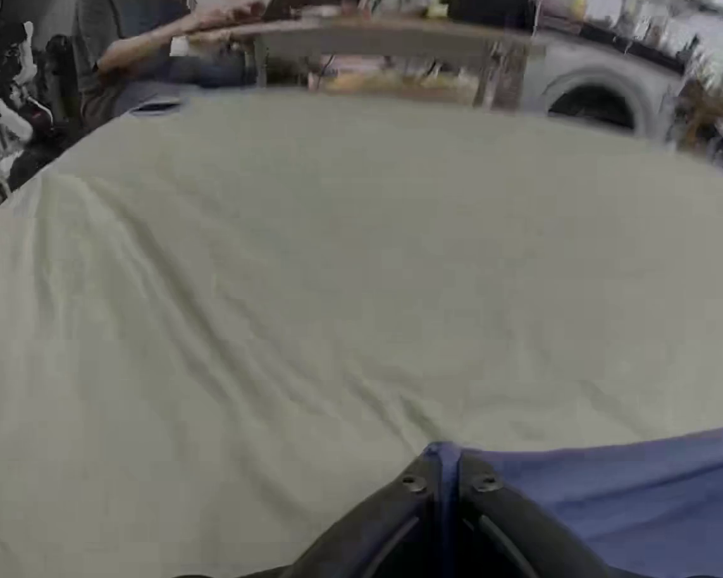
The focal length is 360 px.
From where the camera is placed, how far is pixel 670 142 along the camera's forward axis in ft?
3.101

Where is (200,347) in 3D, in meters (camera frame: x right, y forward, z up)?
(-0.114, 0.239, -0.039)

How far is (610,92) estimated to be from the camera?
0.909 metres

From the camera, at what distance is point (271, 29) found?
0.880 metres

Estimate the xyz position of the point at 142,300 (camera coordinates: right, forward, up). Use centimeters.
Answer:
(-18.4, 27.1, -0.8)

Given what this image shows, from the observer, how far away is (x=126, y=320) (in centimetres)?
25.9

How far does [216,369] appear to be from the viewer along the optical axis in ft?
0.740

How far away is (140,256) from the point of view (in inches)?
12.22

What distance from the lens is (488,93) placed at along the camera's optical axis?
3.307ft

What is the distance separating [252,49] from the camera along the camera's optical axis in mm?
918

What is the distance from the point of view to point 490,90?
3.257ft
